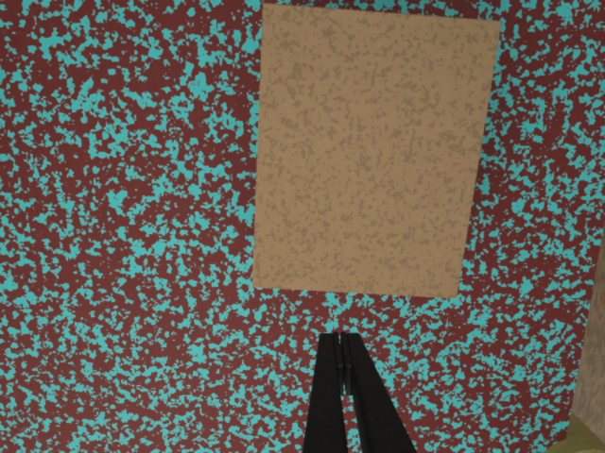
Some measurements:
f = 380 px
From where this photo was taken, how far away is the box at (368,148)? Answer in a sentence. Answer: Measured from the camera, the box at (368,148) is 10.0 inches away.
In three-dimensional space, how far apart are point (112,306) and the box at (368,148)? Tell me briefly. Answer: Straight-line distance, point (112,306) to the box at (368,148): 11.1 inches.
Pick the farther one: point (344,166) or point (196,197). Answer in a sentence. Answer: Between point (344,166) and point (196,197), the one lying at greater depth is point (196,197).
Say whether point (306,178) sits closer to the lens than point (159,189) does. Answer: yes
Of point (112,306) and point (589,414), which is a longer way from the camera? Answer in a sentence. Answer: Checking point (112,306) against point (589,414), the farther from the camera turns out to be point (589,414).
